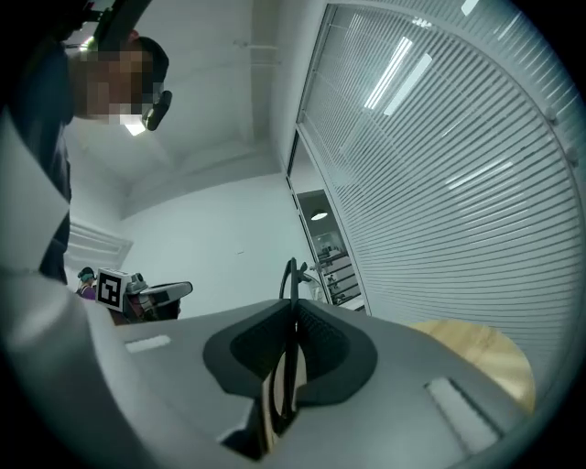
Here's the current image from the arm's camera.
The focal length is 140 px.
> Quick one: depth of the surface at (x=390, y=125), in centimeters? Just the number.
43
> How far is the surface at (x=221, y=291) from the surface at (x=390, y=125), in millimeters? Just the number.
2159
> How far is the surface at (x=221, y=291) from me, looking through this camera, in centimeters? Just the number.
158
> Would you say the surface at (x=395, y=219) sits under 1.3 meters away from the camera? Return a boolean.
True
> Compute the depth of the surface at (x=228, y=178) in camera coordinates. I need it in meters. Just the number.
1.98
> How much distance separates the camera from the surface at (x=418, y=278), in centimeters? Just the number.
49
